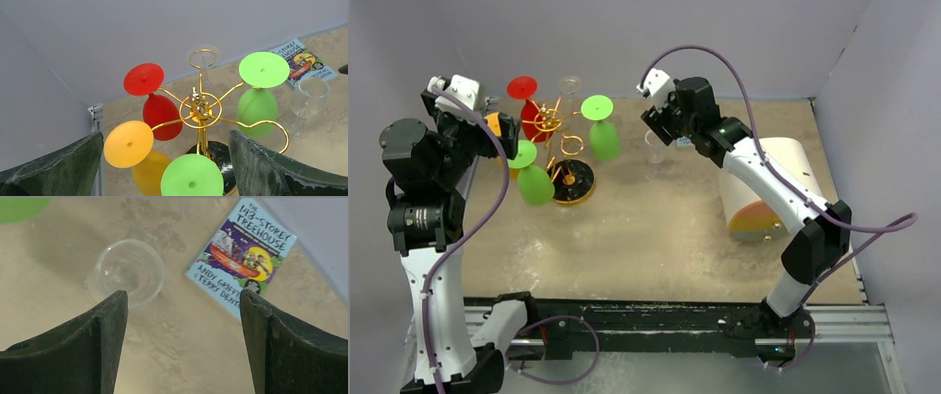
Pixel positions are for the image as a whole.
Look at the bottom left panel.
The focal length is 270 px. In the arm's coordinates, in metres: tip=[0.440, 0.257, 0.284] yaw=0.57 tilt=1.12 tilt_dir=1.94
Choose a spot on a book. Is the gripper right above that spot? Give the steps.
Book: at (242, 256)
Going straight down, the gripper lands at: (143, 303)
Gap right in the picture: about 0.210 m
Gap up in the picture: about 0.090 m
Picture right, in the arm's axes = (cos(yaw), sin(yaw)) = (cos(0.57), sin(0.57)) = (0.842, 0.540)
Picture up, in the arm's axes = (-sin(yaw), cos(yaw)) = (-0.540, 0.842)
Move = gap right * picture right + gap up * picture up = 0.210 * (0.842, 0.540) + 0.090 * (-0.540, 0.842) = (0.128, 0.189) m
Target = tip + move = (0.440, 0.257) + (0.128, 0.189) = (0.568, 0.446) m
Length of the move = sqrt(0.128^2 + 0.189^2) = 0.228 m
Lined up (within 0.02 m)? 0.228 >= 0.02, so no
